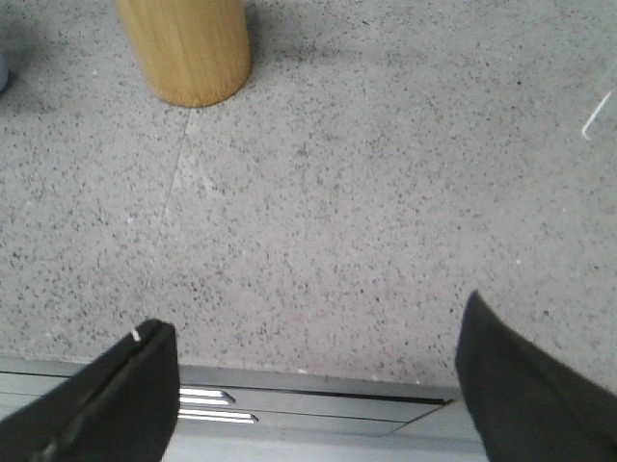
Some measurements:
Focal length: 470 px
to point at the bamboo cylinder how must the gripper move in left right and up down
(A) right by 3.0 in and up by 2.7 in
(B) left by 3.0 in and down by 2.7 in
(C) left by 3.0 in and up by 2.7 in
(D) right by 3.0 in and down by 2.7 in
(C)
How far is it, along the gripper's heading, from the fingertips to the bamboo cylinder?
(A) 15.9 in
(B) 8.4 in
(B)
